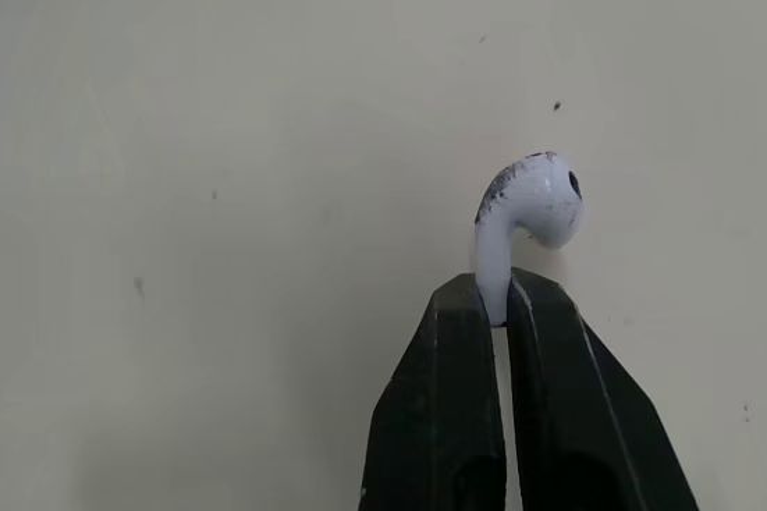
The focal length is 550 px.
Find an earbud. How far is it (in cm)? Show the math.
Location: (536, 197)
Edges: (476, 279), (567, 164)
Span in pixels = sqrt((567 - 476)^2 + (279 - 164)^2) = 147 px
Actual span ≈ 2.4 cm
Depth = focal length * actual span / span in pixels = 550 * 2.4 / 147 = 9.0 cm
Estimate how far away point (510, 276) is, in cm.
9.0
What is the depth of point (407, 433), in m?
0.063
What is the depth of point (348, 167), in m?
0.111
